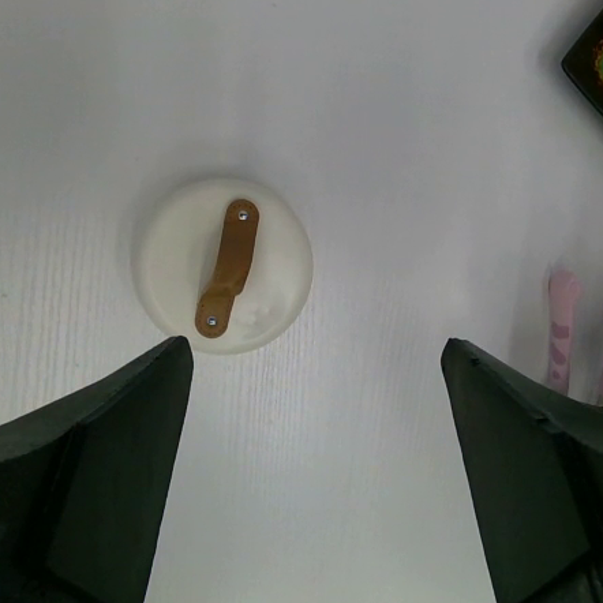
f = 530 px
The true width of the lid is one hundred three millimetres.
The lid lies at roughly two hundred ninety-one millimetres from the camera.
